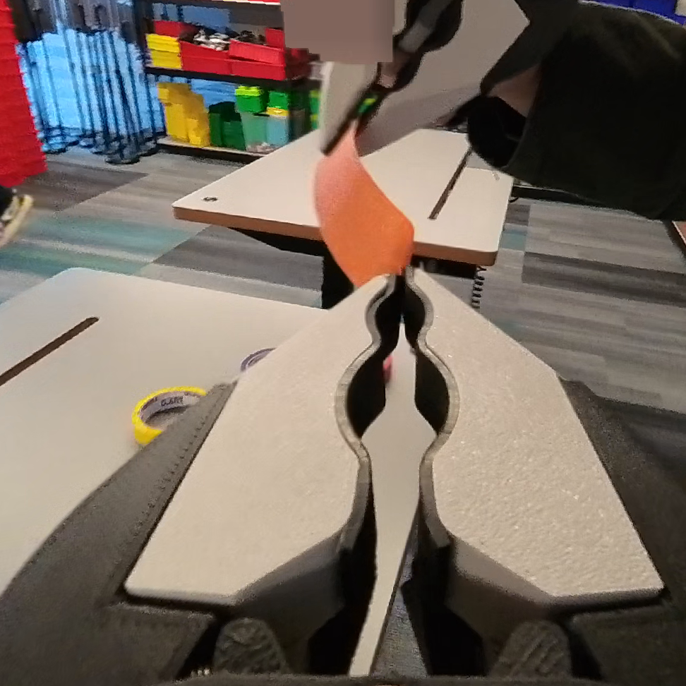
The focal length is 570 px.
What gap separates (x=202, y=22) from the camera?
179.69 inches

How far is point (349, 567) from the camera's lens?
7.4 centimetres

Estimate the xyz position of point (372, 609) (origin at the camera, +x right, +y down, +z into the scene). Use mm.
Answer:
(31, 245, 528)

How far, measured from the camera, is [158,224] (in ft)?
11.372

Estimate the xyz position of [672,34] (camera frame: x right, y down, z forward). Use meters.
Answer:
(0.194, -0.180, 0.308)

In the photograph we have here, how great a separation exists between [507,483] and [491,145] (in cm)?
31.3

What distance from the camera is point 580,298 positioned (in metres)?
2.724

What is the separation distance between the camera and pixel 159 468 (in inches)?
3.32

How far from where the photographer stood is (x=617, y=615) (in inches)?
2.38

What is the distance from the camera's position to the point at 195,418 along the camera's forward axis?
9.3cm

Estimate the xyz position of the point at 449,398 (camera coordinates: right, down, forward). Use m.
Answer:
(0.018, 0.009, 0.093)

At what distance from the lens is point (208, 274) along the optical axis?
2.910m

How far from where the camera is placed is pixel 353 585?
0.249ft
